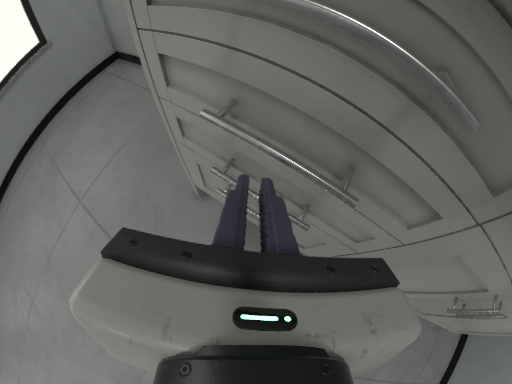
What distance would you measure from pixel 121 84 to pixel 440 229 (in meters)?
1.761

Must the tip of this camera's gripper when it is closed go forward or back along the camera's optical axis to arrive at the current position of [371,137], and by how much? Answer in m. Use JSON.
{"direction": "back", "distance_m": 0.050}

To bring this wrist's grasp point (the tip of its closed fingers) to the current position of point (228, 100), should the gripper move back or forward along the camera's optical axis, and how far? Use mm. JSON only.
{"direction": "forward", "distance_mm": 31}

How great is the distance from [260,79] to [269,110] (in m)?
0.047

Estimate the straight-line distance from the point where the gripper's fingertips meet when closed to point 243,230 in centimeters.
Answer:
10.2

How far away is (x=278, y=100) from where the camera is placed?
7.77 inches

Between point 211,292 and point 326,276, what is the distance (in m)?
0.044

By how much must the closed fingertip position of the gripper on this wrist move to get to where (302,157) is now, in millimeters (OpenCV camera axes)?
(62, -39, 37)

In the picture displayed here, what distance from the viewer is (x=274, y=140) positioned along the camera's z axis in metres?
0.249

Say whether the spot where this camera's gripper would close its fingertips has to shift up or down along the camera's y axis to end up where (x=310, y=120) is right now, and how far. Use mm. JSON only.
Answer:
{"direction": "up", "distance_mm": 71}

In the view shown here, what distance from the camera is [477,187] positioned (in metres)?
0.102

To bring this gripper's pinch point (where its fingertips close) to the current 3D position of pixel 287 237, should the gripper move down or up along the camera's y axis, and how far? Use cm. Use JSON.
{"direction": "down", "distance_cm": 3.2}

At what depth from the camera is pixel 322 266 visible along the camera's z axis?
7.5 centimetres

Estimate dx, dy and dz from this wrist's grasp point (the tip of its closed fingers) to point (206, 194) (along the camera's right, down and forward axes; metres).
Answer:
(-0.220, 0.017, 0.654)

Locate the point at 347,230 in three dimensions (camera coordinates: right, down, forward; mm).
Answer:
(180, 76, 354)

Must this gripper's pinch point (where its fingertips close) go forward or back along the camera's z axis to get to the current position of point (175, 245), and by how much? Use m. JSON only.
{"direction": "back", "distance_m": 0.136}

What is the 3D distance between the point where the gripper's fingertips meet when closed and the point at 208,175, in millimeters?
369

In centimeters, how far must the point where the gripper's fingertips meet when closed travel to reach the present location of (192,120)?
19.7

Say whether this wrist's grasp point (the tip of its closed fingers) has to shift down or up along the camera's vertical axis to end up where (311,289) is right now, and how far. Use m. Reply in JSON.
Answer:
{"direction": "down", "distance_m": 0.040}

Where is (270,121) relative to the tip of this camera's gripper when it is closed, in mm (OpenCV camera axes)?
(20, -82, 25)
